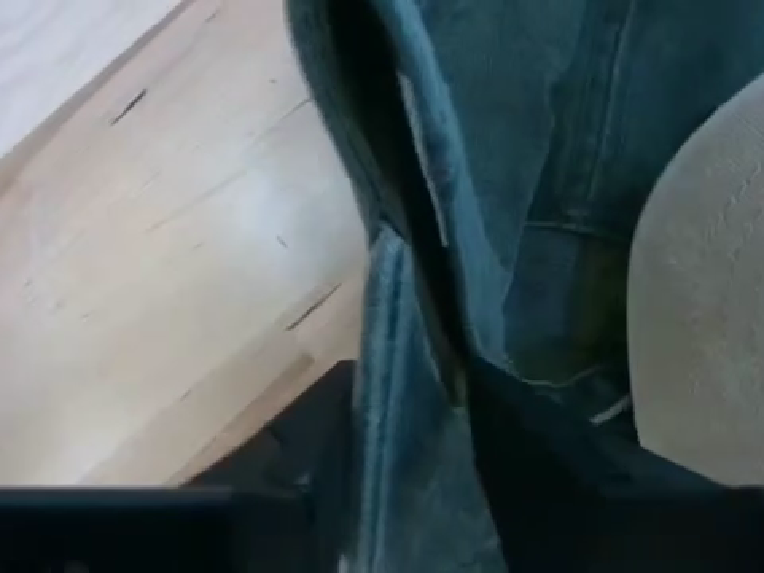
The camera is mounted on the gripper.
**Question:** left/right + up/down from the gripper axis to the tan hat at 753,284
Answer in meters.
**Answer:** Shift 0.070 m right and 0.020 m up.

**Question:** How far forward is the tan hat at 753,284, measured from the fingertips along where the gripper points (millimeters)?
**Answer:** Roughly 5 mm.

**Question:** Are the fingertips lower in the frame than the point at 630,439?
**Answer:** No.

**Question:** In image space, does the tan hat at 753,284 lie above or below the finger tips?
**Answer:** In the frame, the tan hat at 753,284 is above the finger tips.

